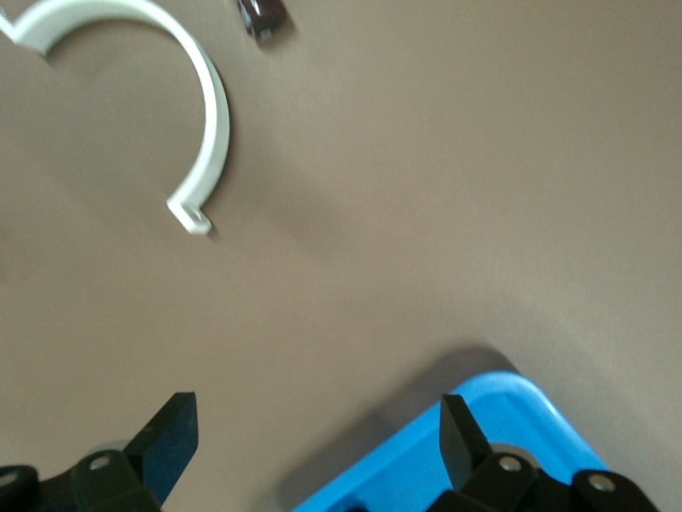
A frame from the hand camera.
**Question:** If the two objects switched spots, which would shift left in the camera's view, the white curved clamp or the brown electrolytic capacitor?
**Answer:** The brown electrolytic capacitor.

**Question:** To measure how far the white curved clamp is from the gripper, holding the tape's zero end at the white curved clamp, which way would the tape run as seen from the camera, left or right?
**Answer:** Right.

